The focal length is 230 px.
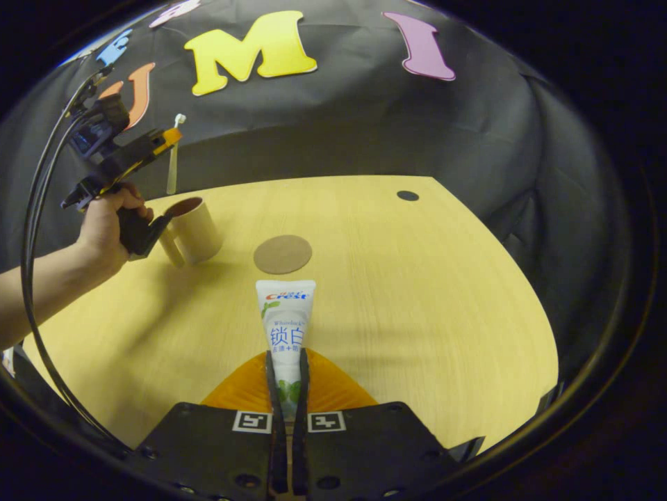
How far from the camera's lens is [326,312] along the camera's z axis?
0.25m

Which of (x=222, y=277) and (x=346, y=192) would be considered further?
(x=346, y=192)

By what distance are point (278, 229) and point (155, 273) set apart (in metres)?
0.24

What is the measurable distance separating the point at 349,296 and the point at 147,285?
0.32 metres

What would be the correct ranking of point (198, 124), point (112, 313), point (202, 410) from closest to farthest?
point (202, 410)
point (112, 313)
point (198, 124)

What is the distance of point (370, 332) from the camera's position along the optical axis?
231 mm

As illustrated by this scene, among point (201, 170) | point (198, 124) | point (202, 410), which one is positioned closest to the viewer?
point (202, 410)

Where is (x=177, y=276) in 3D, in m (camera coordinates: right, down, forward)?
(-0.245, 0.046, 0.288)

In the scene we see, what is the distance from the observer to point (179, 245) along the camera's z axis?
288 mm

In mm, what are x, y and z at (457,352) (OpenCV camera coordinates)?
(151, 128, 204)

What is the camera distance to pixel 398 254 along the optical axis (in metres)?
0.33

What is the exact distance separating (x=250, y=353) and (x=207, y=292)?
0.12 metres

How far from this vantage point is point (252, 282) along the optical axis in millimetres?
286

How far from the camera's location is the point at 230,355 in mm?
199

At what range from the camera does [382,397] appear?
170mm

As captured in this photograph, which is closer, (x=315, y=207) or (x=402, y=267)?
(x=402, y=267)

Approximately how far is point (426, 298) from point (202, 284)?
1.022 feet

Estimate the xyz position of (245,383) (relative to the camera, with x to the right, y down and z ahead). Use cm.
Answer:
(-4.1, 7.7, 8.8)

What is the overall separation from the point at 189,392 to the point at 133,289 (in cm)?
23.8

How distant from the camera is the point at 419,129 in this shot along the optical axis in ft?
1.52

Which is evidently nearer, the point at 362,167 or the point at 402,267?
the point at 402,267

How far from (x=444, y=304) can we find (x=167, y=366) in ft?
1.17

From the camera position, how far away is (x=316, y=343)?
219mm
